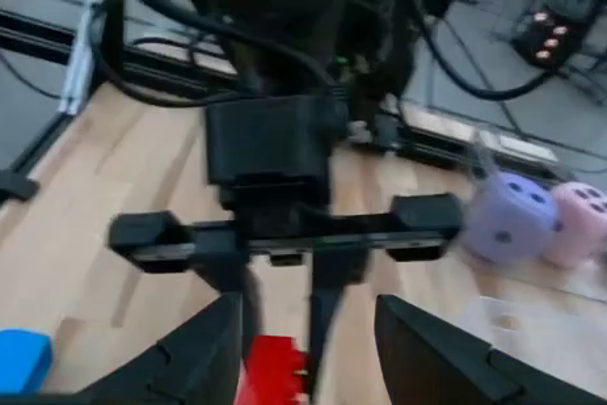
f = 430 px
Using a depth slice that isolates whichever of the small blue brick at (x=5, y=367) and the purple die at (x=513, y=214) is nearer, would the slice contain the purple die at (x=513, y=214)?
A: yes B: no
B
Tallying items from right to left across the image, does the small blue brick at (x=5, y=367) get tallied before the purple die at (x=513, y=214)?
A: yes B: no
B
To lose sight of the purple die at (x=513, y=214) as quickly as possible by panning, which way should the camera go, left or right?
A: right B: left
B
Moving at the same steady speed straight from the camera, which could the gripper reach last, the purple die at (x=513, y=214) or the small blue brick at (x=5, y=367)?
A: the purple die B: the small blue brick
A
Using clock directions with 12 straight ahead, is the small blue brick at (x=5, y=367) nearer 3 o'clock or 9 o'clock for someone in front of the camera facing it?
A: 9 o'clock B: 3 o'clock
B
